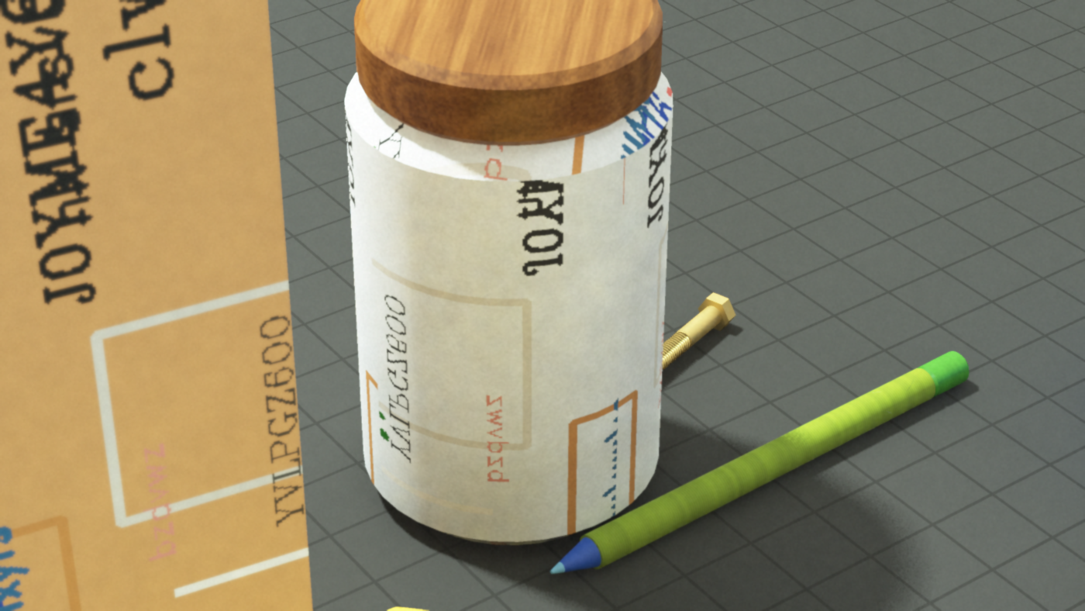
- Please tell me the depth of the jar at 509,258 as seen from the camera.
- approx. 42.6 centimetres
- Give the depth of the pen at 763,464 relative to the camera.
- approx. 48.7 centimetres
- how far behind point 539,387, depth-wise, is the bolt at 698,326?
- approx. 8.8 centimetres
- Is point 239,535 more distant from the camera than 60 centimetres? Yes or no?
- no
